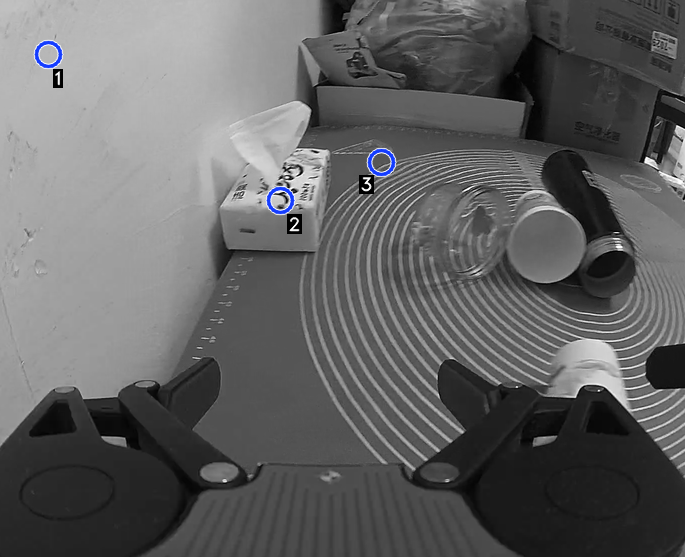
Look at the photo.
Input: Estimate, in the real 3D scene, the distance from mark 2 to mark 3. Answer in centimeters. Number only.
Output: 22.6
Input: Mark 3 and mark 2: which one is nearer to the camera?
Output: mark 2
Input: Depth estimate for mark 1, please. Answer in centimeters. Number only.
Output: 12.3
